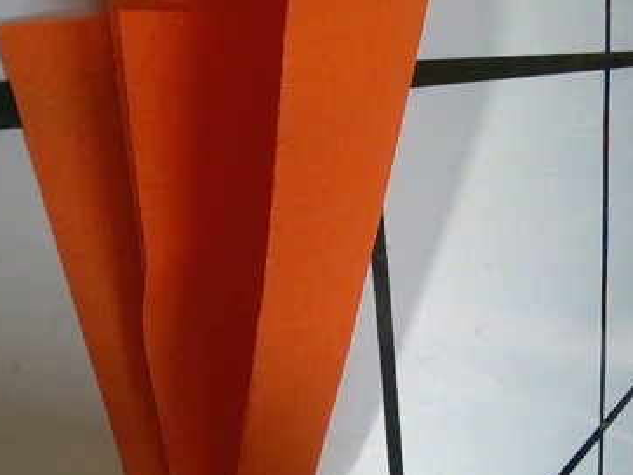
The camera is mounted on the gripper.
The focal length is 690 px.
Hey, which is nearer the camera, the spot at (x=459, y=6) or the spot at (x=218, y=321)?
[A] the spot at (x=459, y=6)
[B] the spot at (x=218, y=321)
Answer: [B]
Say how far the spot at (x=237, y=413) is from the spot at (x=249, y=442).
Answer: 0.004 meters
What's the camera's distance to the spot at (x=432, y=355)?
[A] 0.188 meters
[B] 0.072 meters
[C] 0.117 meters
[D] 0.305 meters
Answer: [C]
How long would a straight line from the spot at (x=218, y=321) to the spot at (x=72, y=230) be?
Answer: 0.018 meters
